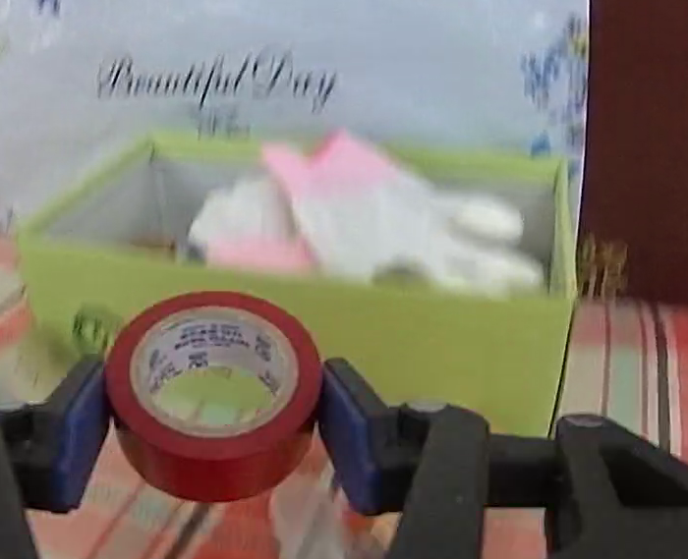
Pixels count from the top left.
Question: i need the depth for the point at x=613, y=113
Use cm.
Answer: I'd estimate 41.2 cm.

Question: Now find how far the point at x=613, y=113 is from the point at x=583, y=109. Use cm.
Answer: Estimated: 1.9 cm.

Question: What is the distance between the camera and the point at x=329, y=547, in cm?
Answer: Looks like 29.6 cm.

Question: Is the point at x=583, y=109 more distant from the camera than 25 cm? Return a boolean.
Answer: True

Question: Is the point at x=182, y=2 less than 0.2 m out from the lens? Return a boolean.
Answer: False

